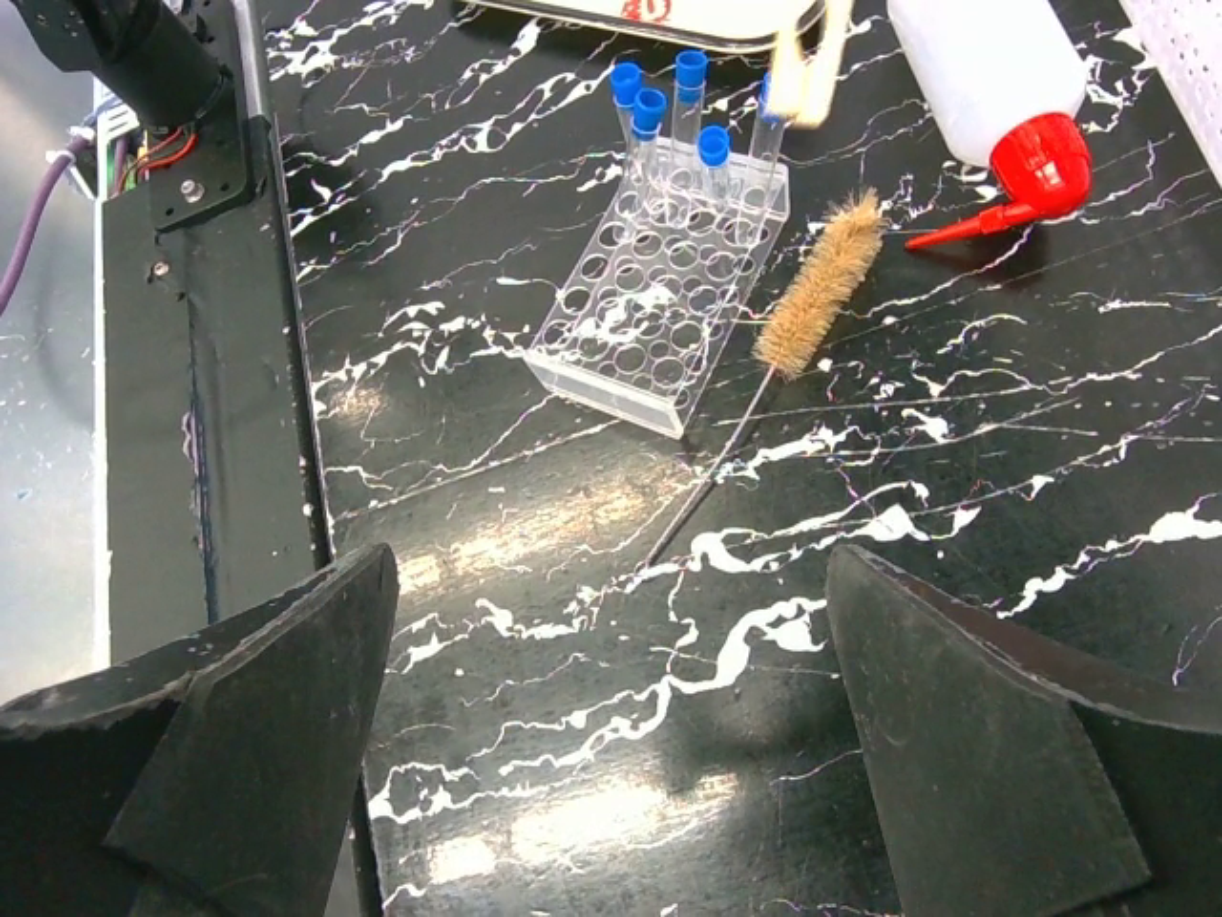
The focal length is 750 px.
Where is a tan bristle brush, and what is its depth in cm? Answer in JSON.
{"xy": [842, 256], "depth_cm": 34.2}
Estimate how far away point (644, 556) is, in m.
0.334
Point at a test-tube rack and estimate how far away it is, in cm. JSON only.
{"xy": [631, 342], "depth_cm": 36.9}
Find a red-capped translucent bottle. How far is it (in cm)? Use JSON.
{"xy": [999, 71], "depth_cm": 31.8}
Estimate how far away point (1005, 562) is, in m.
0.299
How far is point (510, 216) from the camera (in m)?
0.416
